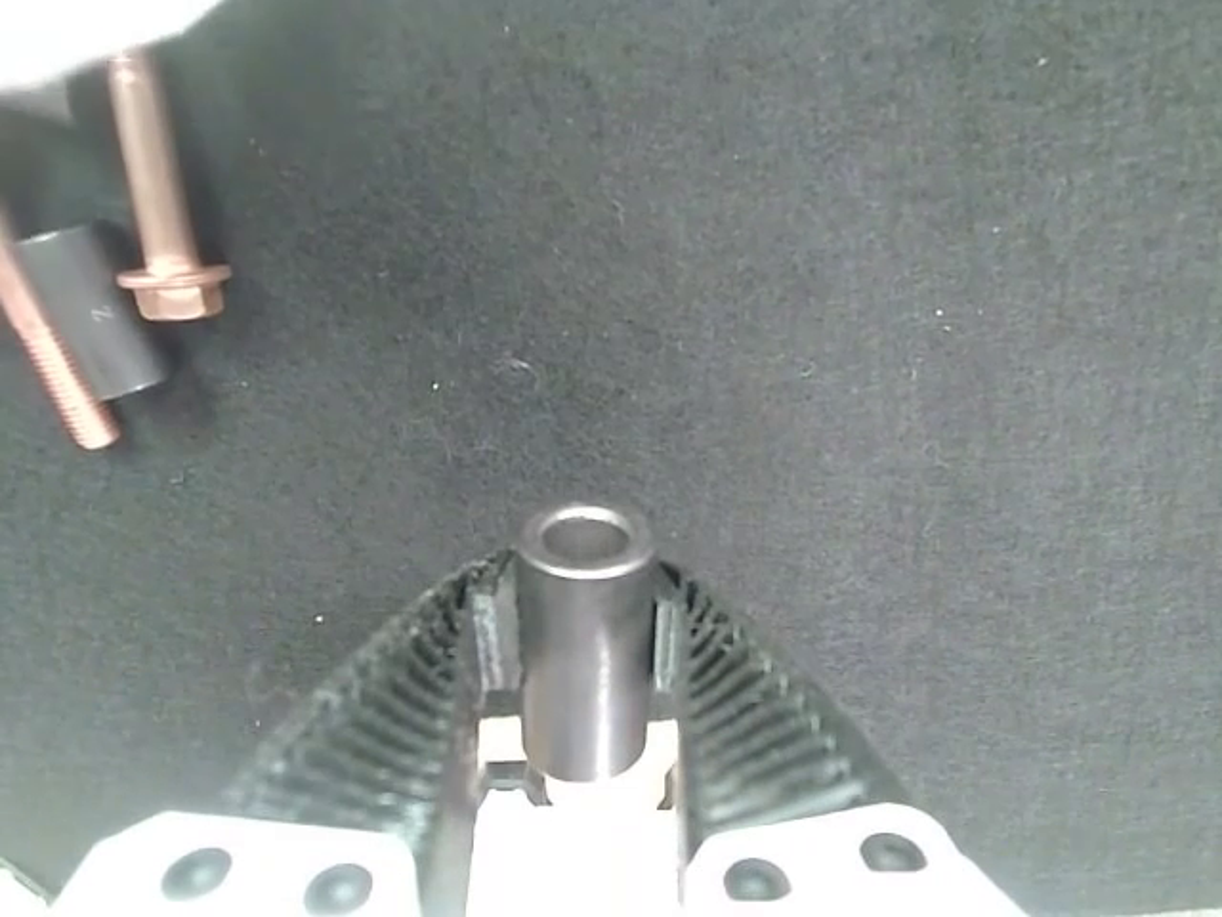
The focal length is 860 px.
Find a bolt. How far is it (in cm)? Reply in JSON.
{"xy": [155, 172], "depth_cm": 17.5}
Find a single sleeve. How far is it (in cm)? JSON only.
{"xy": [589, 669], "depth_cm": 11.9}
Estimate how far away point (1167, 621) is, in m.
0.210
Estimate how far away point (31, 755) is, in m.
0.255
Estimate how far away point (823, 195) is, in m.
0.176
